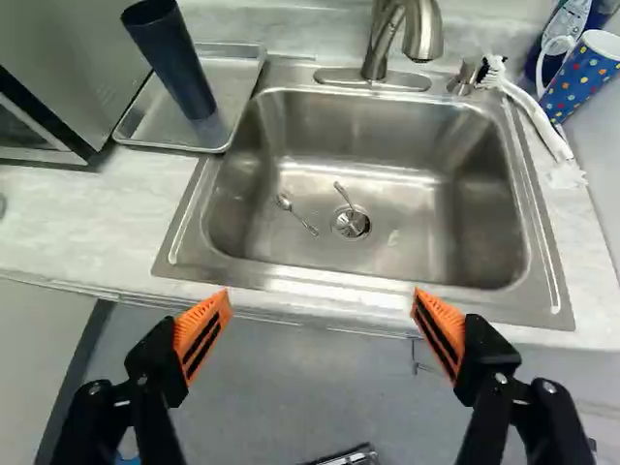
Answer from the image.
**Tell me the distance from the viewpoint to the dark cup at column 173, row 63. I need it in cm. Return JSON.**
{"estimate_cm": 37.5}

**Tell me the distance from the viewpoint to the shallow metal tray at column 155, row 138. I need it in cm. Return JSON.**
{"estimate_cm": 46.3}

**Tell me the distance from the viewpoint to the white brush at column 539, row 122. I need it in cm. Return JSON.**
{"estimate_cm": 44.8}

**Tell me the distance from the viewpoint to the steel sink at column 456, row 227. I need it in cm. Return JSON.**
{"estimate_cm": 56.1}

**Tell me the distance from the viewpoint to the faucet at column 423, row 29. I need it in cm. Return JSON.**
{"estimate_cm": 27.1}

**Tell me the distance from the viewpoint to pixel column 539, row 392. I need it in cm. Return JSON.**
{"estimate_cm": 9.6}

